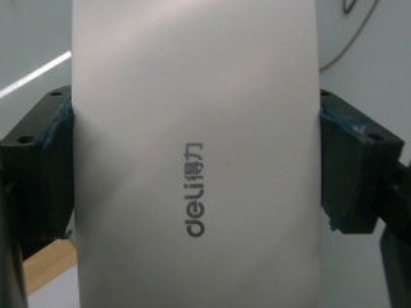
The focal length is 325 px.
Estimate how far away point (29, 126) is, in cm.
8.3
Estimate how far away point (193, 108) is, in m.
0.094
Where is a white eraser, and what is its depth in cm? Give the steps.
Pixel: (197, 135)
Endpoints: (75, 128), (319, 128)
Size in pixels = 319 - 75 = 244 px
Actual size ≈ 7.1 cm
Depth = focal length · actual size / size in pixels = 325 · 7.1 / 244 = 9.5 cm
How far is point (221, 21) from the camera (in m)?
0.096
